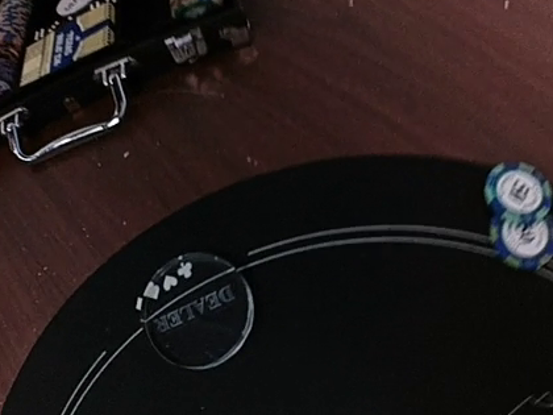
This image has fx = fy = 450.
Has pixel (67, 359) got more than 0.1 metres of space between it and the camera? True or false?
true
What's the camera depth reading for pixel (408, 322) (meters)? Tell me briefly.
0.208 metres, roughly.
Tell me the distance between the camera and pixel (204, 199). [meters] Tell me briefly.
0.261 metres from the camera.
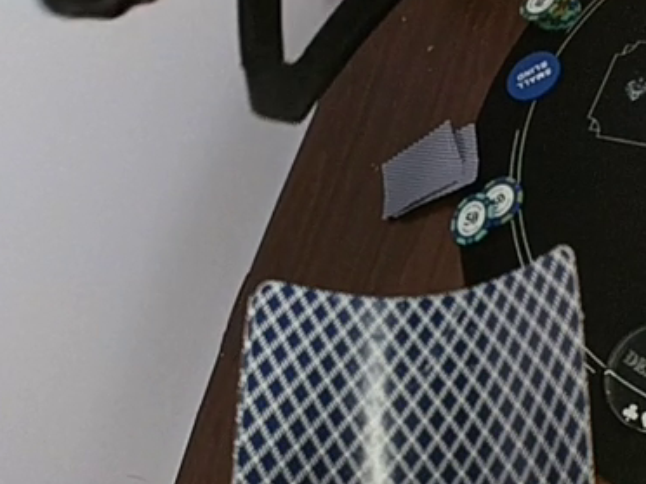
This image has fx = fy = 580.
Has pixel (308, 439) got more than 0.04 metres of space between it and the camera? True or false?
true
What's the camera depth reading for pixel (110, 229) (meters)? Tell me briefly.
0.556 metres, roughly.
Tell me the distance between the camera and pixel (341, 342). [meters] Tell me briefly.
0.098 metres from the camera.
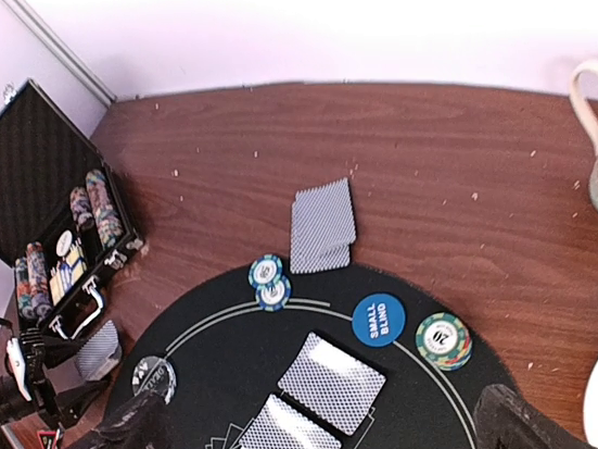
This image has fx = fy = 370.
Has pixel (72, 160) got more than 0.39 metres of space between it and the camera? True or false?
true
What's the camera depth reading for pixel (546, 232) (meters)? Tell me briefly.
0.293 metres, roughly.
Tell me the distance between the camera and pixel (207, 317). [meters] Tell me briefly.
0.391 metres from the camera.
